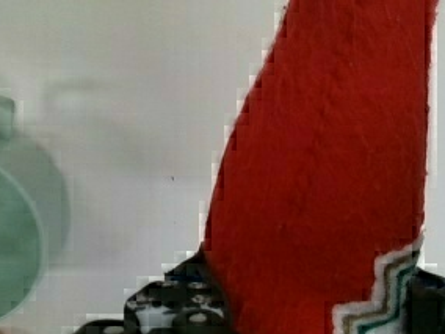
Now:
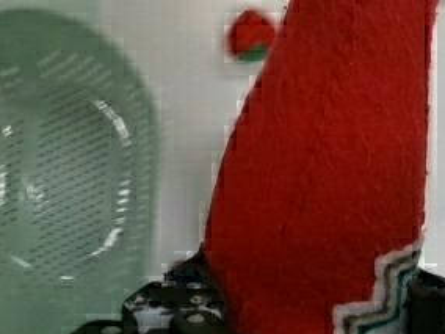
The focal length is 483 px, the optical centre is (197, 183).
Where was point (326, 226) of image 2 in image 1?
moved
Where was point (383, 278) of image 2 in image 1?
moved
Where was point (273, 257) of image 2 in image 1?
moved
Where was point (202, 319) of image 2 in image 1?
on the gripper
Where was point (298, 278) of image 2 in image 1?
moved
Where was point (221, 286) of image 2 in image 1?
on the gripper
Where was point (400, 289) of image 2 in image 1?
on the gripper
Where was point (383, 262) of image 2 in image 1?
moved
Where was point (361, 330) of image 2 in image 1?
moved
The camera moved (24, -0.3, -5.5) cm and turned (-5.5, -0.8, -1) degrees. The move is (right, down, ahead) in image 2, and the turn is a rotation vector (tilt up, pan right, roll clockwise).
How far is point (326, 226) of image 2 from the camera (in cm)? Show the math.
Match in image 1: it moved, so can't triangulate
Estimated depth ≈ 13.0 cm
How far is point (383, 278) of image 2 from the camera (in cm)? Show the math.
Match in image 1: it moved, so can't triangulate
Estimated depth ≈ 12.9 cm
